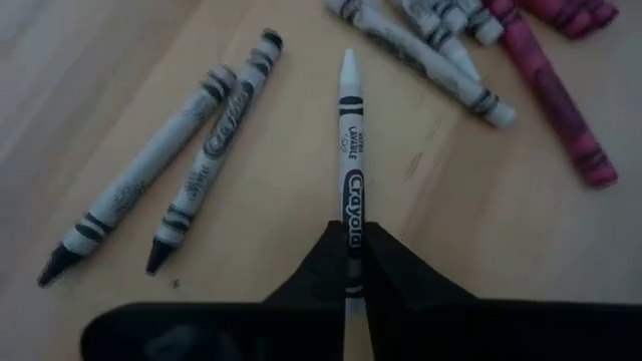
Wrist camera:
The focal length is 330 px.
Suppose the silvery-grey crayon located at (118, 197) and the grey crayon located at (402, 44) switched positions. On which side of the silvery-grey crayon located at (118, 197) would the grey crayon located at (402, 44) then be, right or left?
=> left
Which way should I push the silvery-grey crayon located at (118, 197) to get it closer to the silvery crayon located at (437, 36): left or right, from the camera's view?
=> right
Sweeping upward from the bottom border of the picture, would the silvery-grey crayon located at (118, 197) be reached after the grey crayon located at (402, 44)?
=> no
